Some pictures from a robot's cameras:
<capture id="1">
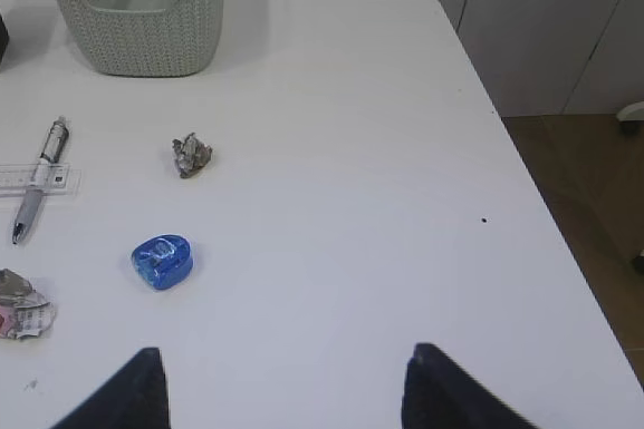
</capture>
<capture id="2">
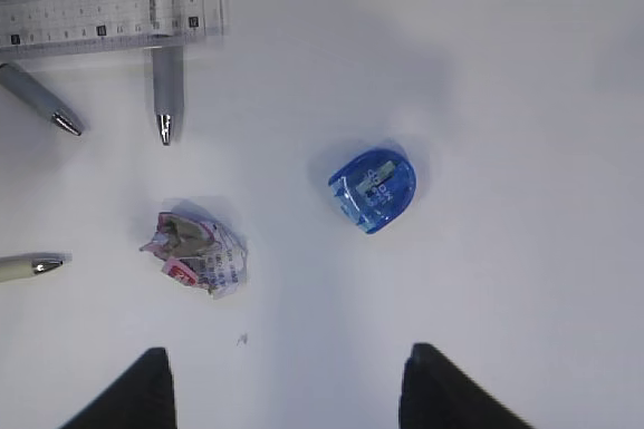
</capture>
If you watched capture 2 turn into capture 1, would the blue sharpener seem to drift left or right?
left
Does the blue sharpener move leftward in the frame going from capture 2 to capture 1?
yes
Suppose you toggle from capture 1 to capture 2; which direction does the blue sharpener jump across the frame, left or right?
right
